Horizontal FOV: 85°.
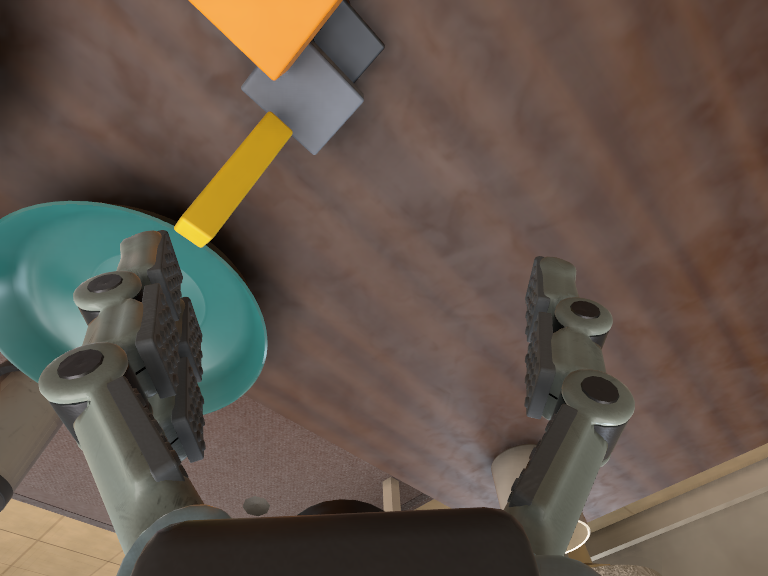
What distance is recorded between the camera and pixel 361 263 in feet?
1.197

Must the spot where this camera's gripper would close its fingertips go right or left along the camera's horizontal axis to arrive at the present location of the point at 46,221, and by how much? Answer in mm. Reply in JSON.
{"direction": "left", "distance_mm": 238}

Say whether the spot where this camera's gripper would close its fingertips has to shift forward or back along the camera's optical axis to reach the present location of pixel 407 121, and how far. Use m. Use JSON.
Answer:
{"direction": "forward", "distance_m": 0.154}

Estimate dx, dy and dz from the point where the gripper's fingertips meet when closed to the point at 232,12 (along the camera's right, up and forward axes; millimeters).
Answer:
(-65, 131, 55)

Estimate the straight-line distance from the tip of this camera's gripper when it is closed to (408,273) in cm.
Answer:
22.9

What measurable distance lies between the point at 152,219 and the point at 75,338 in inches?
7.20

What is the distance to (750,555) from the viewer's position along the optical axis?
90.91 inches

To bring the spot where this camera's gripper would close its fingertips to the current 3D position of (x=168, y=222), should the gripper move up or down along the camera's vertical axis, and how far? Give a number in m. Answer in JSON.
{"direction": "up", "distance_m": 0.043}

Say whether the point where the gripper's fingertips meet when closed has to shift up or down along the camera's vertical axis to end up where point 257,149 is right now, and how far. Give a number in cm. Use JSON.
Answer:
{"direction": "up", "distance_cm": 7.6}

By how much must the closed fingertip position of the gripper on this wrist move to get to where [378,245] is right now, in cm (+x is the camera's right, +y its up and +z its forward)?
(0.3, 3.4, 21.0)

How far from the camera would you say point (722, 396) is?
48.5 cm

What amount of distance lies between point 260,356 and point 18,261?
0.649 ft

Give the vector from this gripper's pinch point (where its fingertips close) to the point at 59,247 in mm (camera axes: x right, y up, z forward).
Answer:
(-248, 30, 182)

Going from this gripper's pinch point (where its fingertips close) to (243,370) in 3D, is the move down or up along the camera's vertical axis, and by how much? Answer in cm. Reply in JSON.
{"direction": "down", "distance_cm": 7.8}

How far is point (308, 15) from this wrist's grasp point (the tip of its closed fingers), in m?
0.145

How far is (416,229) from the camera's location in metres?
0.348

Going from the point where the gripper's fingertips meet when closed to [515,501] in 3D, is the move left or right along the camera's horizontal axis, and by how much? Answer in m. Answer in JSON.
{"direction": "right", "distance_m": 0.032}

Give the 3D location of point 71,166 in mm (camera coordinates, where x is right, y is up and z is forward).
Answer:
(-232, 90, 308)

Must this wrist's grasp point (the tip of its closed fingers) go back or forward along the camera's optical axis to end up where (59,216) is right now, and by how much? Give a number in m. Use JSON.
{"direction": "forward", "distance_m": 0.157}
